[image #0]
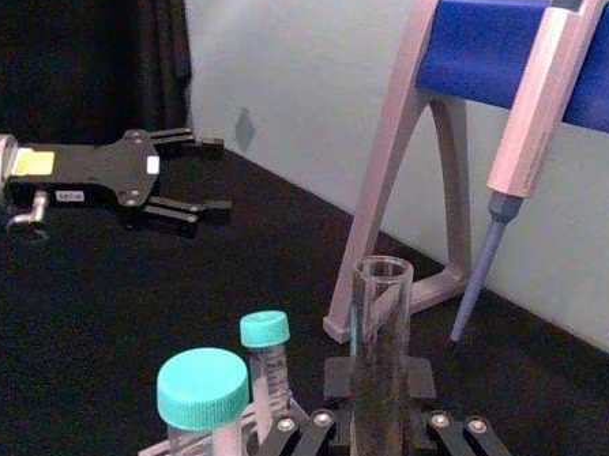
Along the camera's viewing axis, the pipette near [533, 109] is 27.5 centimeters out.
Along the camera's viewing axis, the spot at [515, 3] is 31.8 centimeters out.
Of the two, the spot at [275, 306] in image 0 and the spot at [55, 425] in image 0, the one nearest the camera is the spot at [55, 425] in image 0.
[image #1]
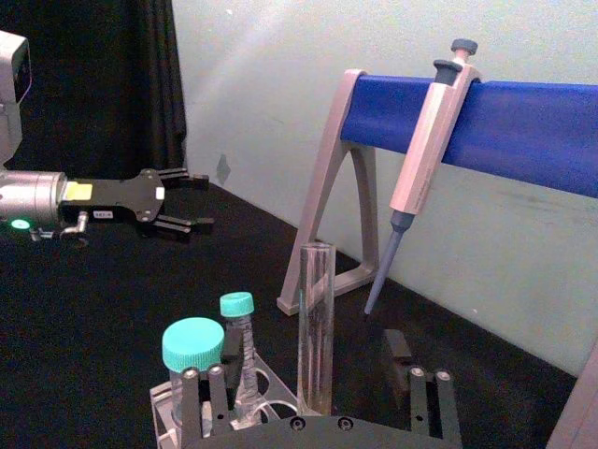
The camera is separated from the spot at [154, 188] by 40.7 centimeters.
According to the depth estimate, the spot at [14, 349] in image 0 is 44.2 centimeters from the camera.
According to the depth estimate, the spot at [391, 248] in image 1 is 31.8 centimeters from the camera.
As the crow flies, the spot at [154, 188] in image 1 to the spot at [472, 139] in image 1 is 31.9 centimeters.
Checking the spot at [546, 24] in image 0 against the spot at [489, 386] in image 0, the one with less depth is the spot at [546, 24] in image 0.
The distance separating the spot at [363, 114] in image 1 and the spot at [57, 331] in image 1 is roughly 39.9 centimeters.
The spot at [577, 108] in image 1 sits 23.5 centimeters from the camera.
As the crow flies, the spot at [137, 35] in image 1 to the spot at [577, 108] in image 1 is 96.3 centimeters.
